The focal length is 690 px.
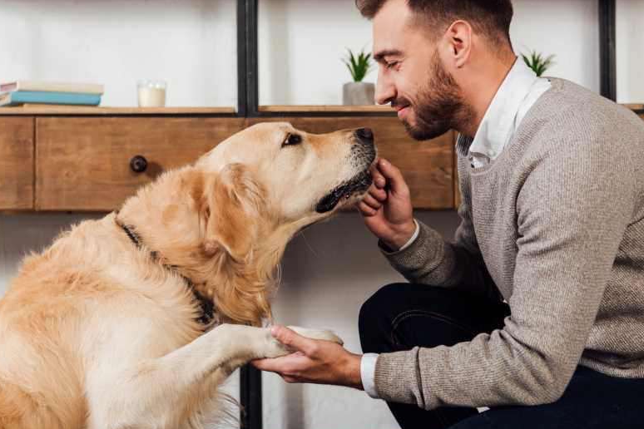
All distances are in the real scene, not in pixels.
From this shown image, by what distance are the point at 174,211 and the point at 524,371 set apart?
0.79m

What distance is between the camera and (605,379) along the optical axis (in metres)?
1.21

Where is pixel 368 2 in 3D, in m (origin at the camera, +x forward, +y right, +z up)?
(1.54, 0.10, 0.47)

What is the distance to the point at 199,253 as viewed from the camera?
1477 mm

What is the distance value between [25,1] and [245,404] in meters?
1.75

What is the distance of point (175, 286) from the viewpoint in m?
1.45

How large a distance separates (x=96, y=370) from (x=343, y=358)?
0.46 meters

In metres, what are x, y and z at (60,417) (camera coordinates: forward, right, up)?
(1.28, -0.48, -0.38)

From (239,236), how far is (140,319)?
27 cm

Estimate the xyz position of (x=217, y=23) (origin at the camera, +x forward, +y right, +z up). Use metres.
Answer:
(2.69, -0.40, 0.74)

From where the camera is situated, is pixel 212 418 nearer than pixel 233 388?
Yes

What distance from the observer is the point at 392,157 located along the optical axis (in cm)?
217

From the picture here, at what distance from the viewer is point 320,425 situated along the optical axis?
2784mm

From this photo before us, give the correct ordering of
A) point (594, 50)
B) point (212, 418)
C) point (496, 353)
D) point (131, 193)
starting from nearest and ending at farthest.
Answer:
1. point (496, 353)
2. point (212, 418)
3. point (131, 193)
4. point (594, 50)

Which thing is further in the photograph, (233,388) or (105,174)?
(233,388)

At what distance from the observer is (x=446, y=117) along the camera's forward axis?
1.50 meters

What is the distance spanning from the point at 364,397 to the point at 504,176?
1.73 metres

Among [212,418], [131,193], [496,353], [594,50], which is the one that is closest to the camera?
[496,353]

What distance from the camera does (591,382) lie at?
119 centimetres

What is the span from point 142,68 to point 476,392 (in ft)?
6.66

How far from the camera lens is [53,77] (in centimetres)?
271

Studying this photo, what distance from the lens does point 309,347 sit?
4.06 feet
